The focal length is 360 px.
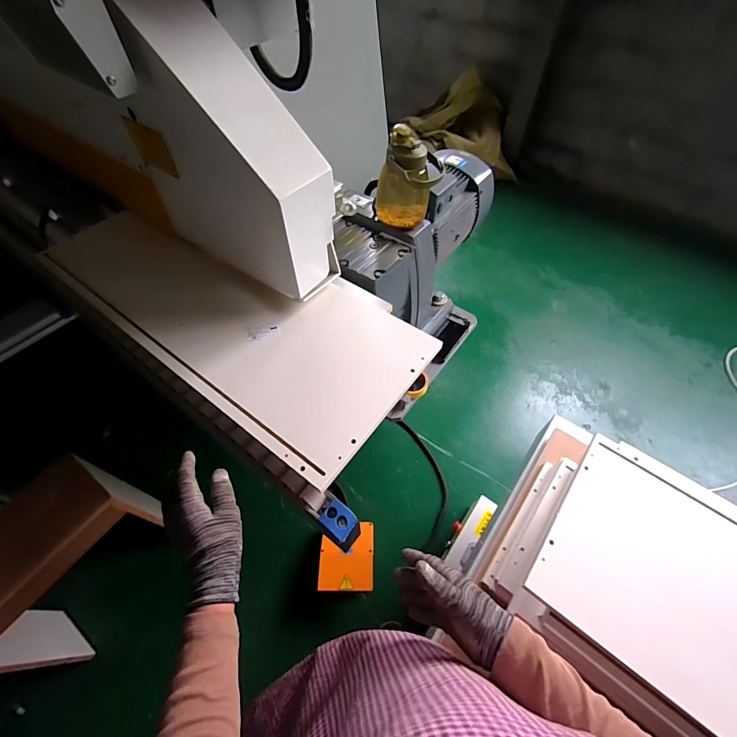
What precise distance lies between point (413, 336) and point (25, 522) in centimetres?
94.3

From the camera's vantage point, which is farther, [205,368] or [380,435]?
[380,435]

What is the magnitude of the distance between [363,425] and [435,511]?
977mm

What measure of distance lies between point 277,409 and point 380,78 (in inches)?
40.18

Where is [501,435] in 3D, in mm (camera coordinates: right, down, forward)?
(589, 295, 1612)

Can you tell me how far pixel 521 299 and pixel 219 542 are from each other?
82.58 inches

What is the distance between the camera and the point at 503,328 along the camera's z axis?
6.303 feet

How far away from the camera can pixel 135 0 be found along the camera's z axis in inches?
18.22

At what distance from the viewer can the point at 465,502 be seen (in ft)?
4.60

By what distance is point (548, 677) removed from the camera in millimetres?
362

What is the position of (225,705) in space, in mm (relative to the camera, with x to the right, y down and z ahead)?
(-135, 318, 343)

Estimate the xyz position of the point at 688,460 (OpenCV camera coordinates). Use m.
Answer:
(1.370, 0.396, 1.557)

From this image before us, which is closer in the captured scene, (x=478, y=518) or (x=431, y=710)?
(x=431, y=710)

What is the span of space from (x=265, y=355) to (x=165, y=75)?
0.41 metres

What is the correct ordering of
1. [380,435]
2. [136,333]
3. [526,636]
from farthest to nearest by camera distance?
1. [380,435]
2. [136,333]
3. [526,636]

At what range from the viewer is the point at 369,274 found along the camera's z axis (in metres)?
0.80

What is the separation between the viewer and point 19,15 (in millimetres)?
495

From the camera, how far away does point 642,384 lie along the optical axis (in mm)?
1777

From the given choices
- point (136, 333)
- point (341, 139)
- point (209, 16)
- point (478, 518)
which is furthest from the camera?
point (478, 518)

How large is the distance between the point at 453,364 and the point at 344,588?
106.0 centimetres

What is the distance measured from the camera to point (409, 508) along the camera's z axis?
1368 mm

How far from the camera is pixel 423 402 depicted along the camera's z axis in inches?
65.68
